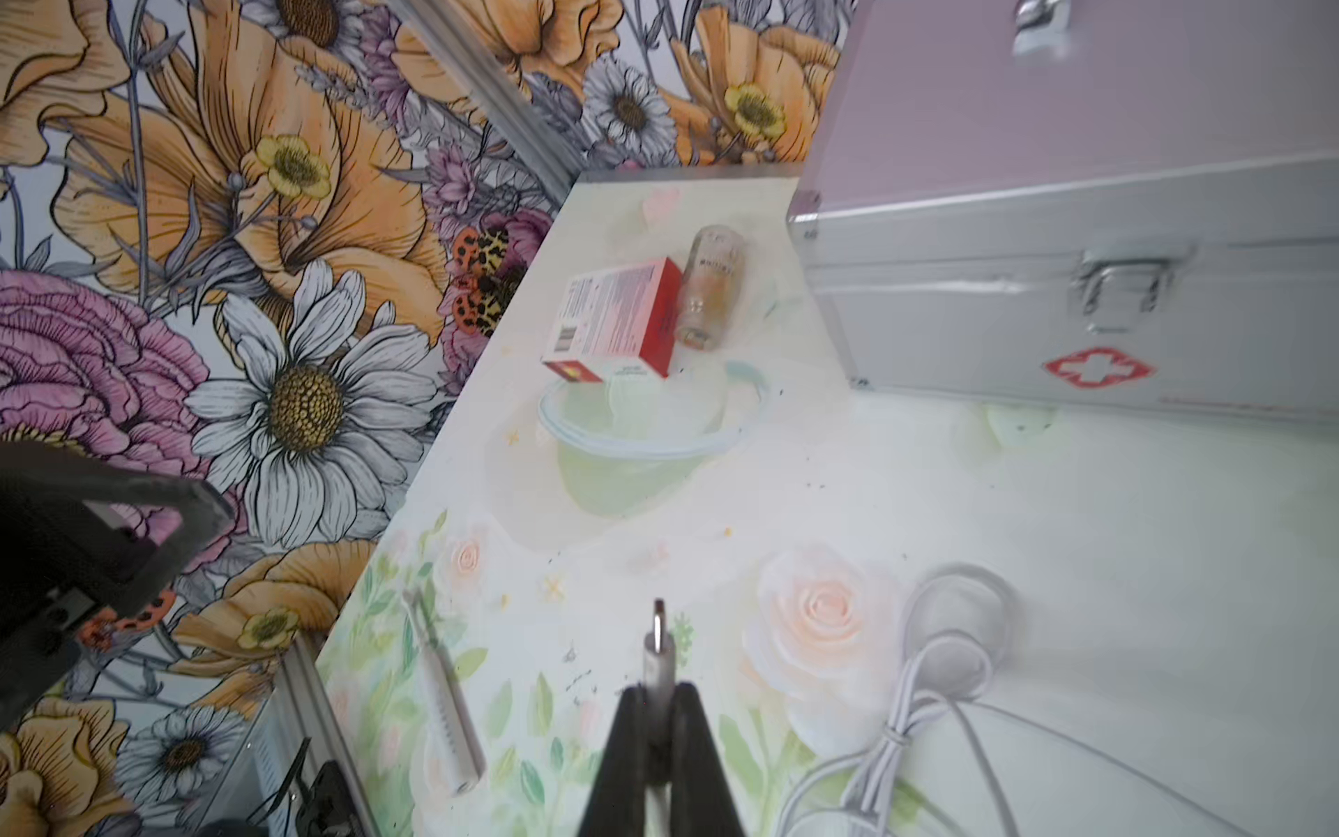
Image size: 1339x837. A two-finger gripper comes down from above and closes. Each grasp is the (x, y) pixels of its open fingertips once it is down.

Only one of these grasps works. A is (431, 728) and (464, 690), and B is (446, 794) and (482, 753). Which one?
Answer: A

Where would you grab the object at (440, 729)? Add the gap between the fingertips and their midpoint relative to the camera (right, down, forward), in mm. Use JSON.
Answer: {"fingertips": [[419, 693], [455, 663]], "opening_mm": 56, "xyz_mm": [-223, 228, 476]}

